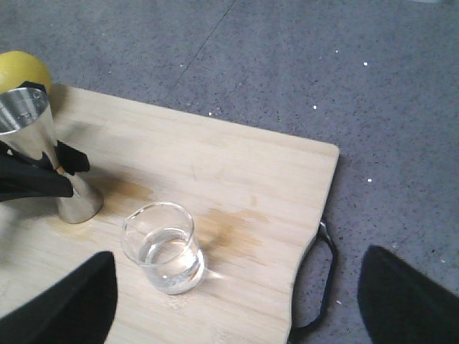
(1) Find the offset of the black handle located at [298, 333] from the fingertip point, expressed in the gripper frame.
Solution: right by 4.0 cm, then down by 12.7 cm, then forward by 10.8 cm
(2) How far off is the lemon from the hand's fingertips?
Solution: 37.4 cm
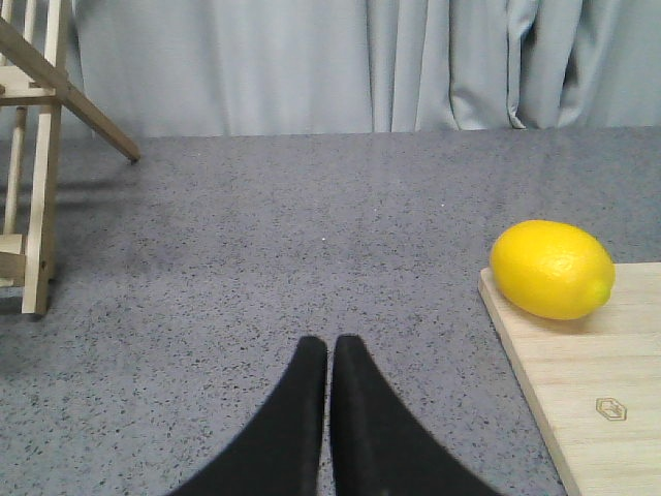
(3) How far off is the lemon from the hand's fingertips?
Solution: 25.9 cm
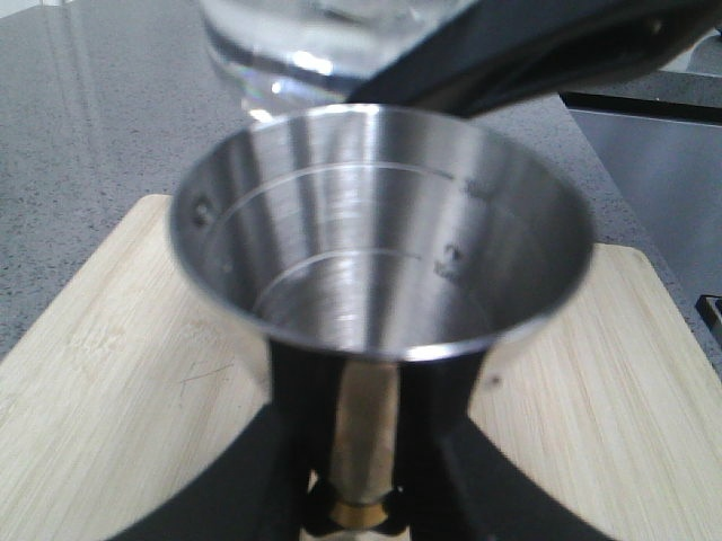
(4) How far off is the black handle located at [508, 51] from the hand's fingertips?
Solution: 7.4 cm
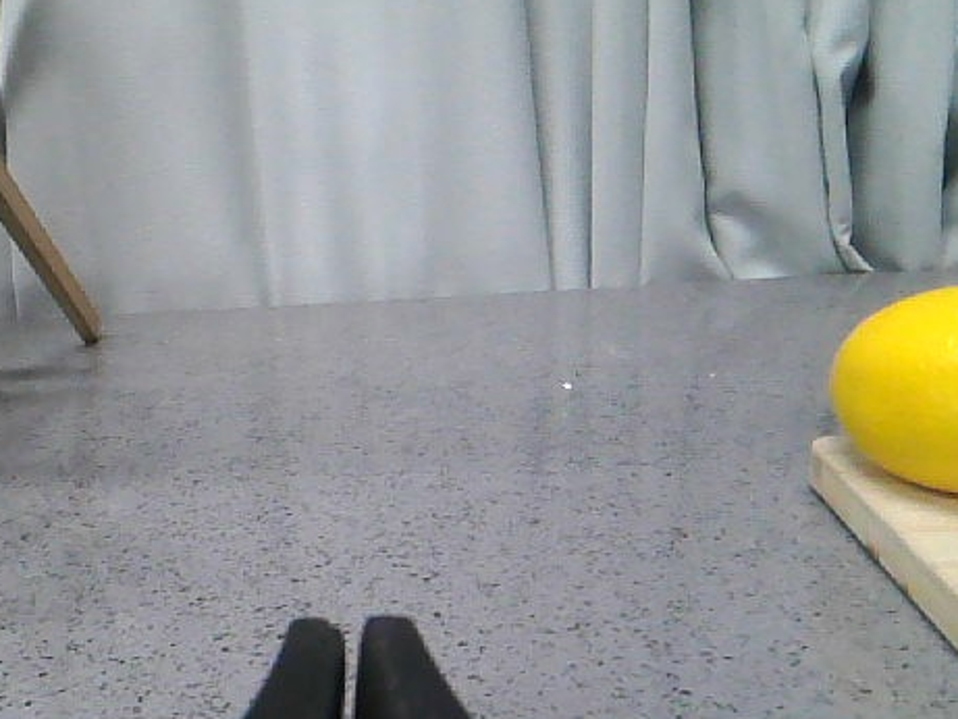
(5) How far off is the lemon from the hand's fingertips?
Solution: 26.4 cm
